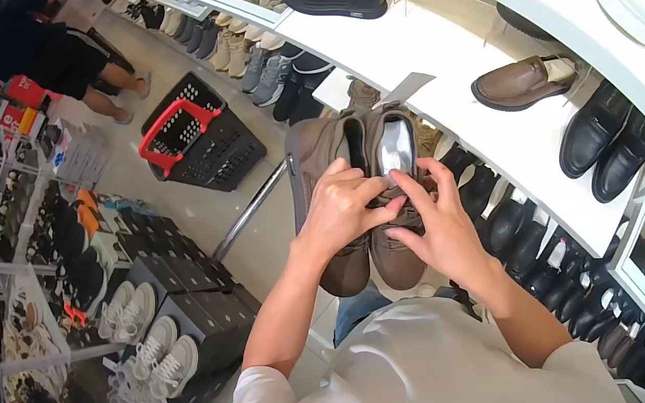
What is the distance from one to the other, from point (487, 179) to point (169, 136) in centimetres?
135.9

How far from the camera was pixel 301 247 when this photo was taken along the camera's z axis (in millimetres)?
382

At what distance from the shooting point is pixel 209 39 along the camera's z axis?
4.564ft

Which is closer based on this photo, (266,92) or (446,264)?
(446,264)

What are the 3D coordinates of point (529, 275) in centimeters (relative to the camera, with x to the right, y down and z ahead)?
(69.3, 24.3, 88.1)

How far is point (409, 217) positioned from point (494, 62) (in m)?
0.48

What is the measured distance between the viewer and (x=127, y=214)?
1.31 meters

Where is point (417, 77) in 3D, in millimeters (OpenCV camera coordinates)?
(100, -135, 315)

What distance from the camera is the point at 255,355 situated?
392mm

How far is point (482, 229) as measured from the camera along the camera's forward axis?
85.9 cm

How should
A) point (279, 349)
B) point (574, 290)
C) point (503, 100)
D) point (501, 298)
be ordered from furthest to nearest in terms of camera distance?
point (574, 290) → point (503, 100) → point (279, 349) → point (501, 298)

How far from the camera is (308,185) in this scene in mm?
441

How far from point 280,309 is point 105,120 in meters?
2.29

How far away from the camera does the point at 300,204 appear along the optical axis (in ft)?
1.48

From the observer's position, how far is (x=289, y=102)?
4.007 feet

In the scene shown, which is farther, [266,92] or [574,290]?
[266,92]

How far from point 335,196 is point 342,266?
14.6cm

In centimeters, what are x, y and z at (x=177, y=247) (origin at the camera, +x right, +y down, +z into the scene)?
(-68.9, 20.7, 138.5)

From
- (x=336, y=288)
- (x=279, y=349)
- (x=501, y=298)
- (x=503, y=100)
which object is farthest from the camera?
(x=503, y=100)

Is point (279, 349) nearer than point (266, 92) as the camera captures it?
Yes

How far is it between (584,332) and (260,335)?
118.3 cm

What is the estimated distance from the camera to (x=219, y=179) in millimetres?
1400

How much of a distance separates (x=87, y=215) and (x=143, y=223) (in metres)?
0.33
